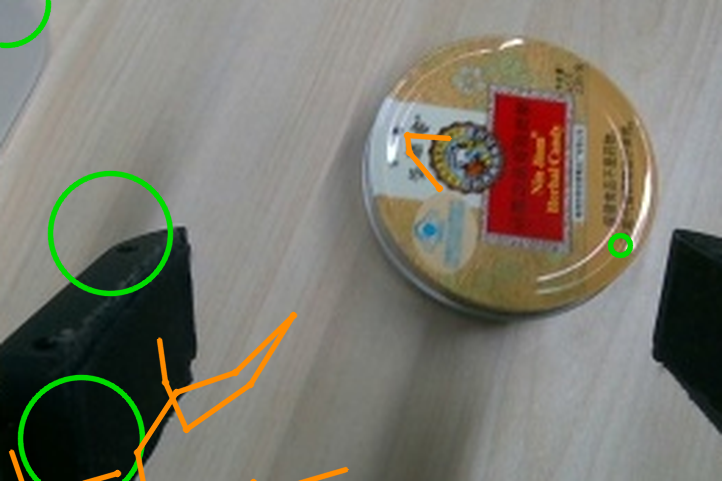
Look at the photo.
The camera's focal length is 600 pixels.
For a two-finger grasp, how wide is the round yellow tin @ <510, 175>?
2.7 inches
